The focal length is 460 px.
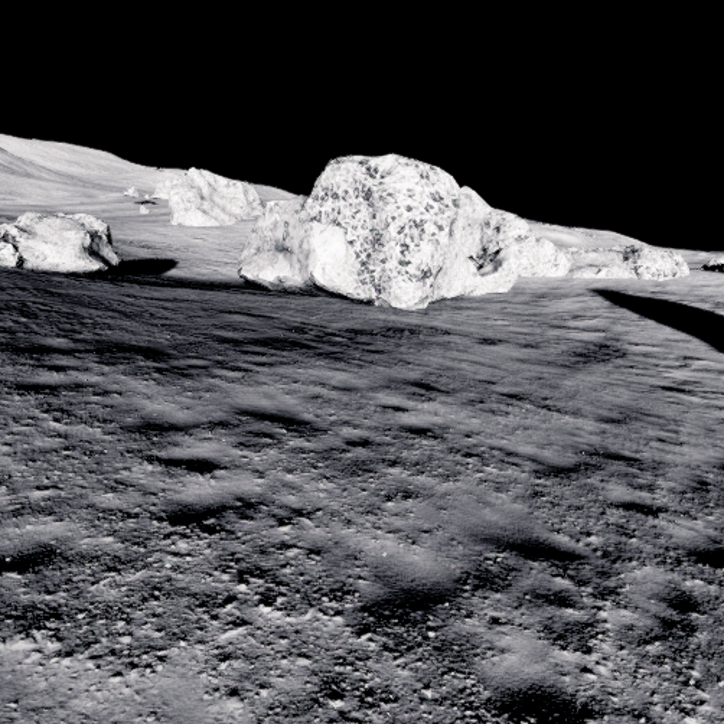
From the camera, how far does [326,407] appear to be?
8017 mm

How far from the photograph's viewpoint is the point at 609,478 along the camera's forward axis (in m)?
7.03

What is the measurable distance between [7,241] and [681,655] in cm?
2497

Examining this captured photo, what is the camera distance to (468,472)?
20.9 ft

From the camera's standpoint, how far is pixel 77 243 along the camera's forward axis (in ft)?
72.2

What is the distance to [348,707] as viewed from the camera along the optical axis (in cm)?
277

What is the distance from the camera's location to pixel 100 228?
2422cm

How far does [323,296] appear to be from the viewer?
27816mm

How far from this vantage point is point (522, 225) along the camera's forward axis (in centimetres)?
3930

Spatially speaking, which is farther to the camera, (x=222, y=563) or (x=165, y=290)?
(x=165, y=290)

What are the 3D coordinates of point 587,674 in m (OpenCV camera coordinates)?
(1.69, 2.34, 3.31)

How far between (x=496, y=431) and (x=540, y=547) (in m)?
3.48

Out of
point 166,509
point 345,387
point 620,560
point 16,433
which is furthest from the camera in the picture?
point 345,387

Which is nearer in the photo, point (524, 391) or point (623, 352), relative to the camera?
point (524, 391)

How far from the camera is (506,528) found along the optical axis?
511 centimetres

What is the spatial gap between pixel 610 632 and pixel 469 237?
42661 mm

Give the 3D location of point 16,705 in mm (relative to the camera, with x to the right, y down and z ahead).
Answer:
(-1905, 1902, 2480)

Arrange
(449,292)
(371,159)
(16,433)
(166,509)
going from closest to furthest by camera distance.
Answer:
(166,509)
(16,433)
(371,159)
(449,292)

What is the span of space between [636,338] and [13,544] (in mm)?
24162

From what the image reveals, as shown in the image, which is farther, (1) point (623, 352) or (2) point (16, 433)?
(1) point (623, 352)

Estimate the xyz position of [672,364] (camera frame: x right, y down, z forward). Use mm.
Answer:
(12066, 106, 17747)

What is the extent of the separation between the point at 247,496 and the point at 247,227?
2528 inches

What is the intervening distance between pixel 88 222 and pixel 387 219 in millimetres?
15138
